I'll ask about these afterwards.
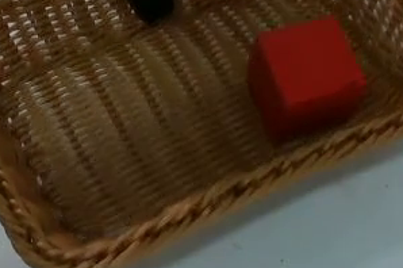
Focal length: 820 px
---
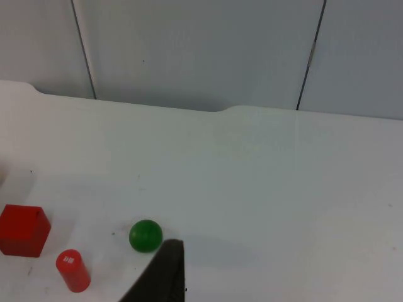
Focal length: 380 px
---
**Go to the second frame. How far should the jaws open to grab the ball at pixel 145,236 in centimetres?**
Something like 4.4 cm.

